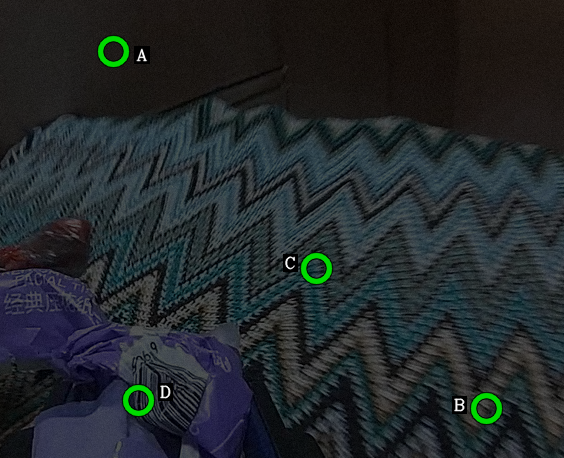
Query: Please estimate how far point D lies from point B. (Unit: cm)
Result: 16.1 cm.
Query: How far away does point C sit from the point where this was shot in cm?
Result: 25.4 cm.
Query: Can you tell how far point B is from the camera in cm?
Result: 17.6 cm.
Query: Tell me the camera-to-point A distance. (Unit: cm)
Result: 50.6 cm.
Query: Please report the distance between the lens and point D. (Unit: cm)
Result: 8.7 cm.
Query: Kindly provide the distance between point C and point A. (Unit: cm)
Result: 42.2 cm.
